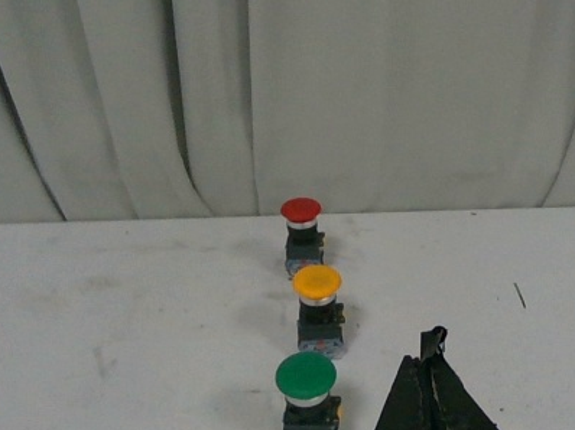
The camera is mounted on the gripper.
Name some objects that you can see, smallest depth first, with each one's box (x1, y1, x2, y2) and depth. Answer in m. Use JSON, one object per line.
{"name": "green push button", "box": [276, 352, 337, 400], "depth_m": 0.365}
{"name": "yellow push button", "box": [293, 266, 341, 304], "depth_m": 0.444}
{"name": "red push button", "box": [280, 198, 322, 224], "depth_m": 0.539}

